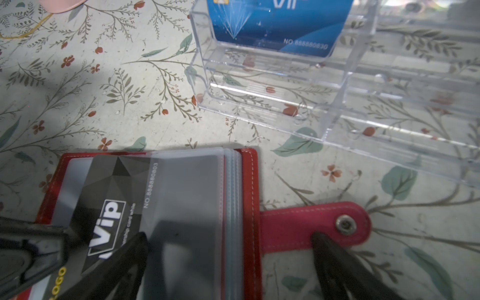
**Which side edge of the image is the black plastic card at (112, 187) close to, left or right?**
left

**Looking from the camera, where would a wedge on the blue card at (280, 26) stop it from drifting sideways into the black plastic card at (112, 187), left or right?**
left

